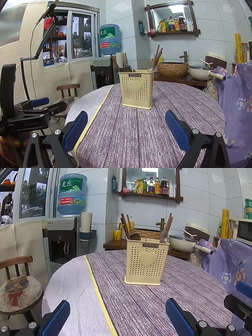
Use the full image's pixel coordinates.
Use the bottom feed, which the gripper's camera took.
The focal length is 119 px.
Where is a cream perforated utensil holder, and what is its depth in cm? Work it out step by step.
Location: (145, 263)
Opposite edges: (126, 260), (165, 263)
Size in pixels = sqrt((165 - 126)^2 + (263 - 260)^2) = 39 px
Real size ≈ 13.1 cm
Distance = focal length * real size / size in pixels = 119 * 13.1 / 39 = 40.0 cm
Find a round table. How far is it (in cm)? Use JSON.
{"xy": [155, 310], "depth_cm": 28.6}
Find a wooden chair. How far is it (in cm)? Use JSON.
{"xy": [17, 291], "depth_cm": 44.7}
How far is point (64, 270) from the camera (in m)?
0.48
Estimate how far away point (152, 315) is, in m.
0.27
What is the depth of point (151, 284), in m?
0.41
